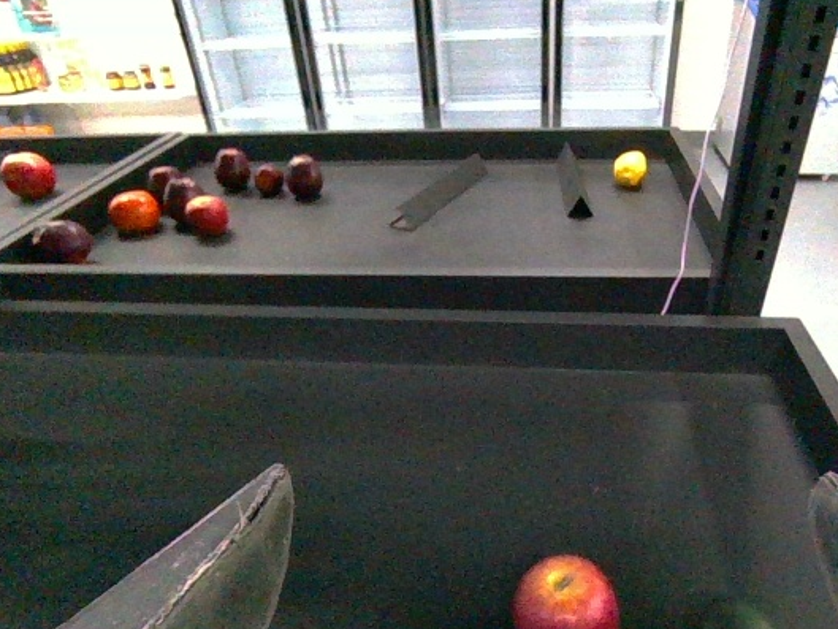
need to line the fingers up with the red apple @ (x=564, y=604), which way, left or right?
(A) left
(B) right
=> (B) right
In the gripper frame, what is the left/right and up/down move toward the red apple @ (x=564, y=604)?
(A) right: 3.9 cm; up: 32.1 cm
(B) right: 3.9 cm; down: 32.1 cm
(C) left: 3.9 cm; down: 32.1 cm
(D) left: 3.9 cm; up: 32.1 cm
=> (B) right: 3.9 cm; down: 32.1 cm
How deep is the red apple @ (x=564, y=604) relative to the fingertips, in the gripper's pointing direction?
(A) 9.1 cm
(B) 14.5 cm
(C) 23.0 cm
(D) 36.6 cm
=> (C) 23.0 cm
